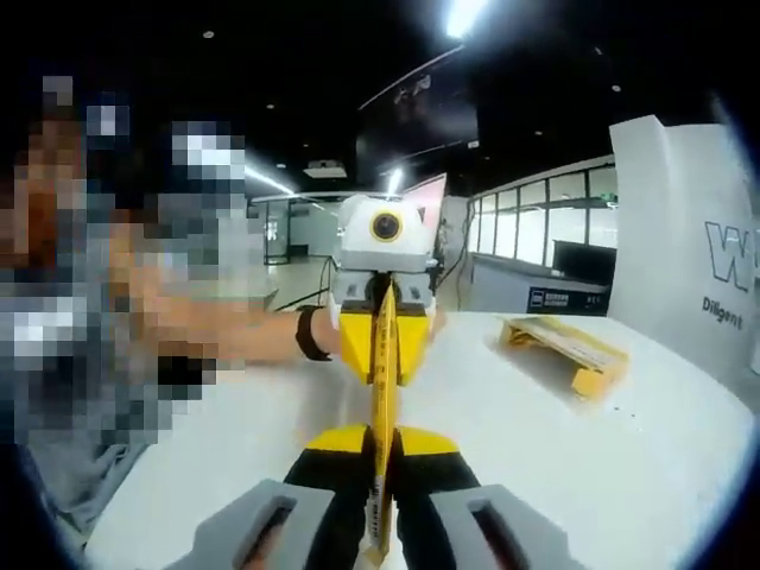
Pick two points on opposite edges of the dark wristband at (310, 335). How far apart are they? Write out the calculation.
Actual size: about 7.4 cm
Edges: (303, 306), (316, 360)
Size in pixels = sqrt((316 - 303)^2 + (360 - 306)^2) = 56 px
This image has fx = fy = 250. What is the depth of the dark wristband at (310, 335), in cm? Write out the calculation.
Depth = focal length * actual size / size in pixels = 250 * 7.4 / 56 = 33.0 cm
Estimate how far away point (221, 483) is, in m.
0.140
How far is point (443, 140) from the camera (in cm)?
51.9
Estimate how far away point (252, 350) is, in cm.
31.7
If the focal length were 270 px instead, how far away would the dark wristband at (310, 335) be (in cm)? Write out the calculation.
Depth = focal length * actual size / size in pixels = 270 * 7.4 / 56 = 35.7 cm
